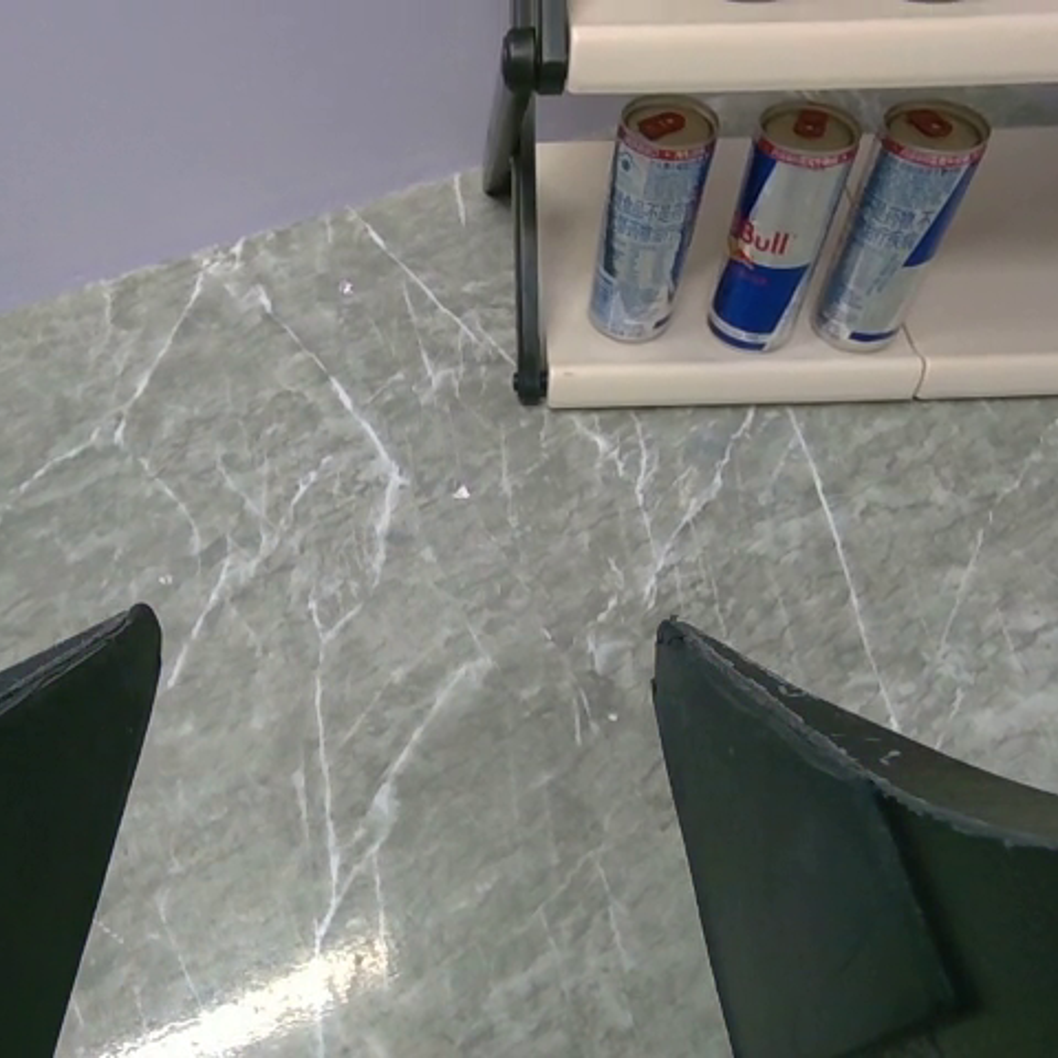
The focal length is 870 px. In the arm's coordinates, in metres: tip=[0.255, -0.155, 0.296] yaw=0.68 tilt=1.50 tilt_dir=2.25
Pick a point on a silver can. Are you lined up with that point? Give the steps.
Silver can: pixel (664, 148)
Where the gripper would land, going straight down: (436, 943)
Offset right in the picture ≈ 0.114 m
Offset up in the picture ≈ 0.341 m
Picture right, in the arm's axes = (cos(yaw), sin(yaw)) = (cos(0.68), sin(0.68)) = (0.778, 0.629)
Picture up, in the arm's axes = (-sin(yaw), cos(yaw)) = (-0.629, 0.778)
Move = offset right * picture right + offset up * picture up = 0.114 * (0.778, 0.629) + 0.341 * (-0.629, 0.778) = (-0.126, 0.337) m
New position = tip + move = (0.255, -0.155) + (-0.126, 0.337) = (0.129, 0.182) m
Length of the move = sqrt((-0.126)^2 + 0.337^2) = 0.360 m
Lined up (within 0.02 m)? 0.360 >= 0.02, so no
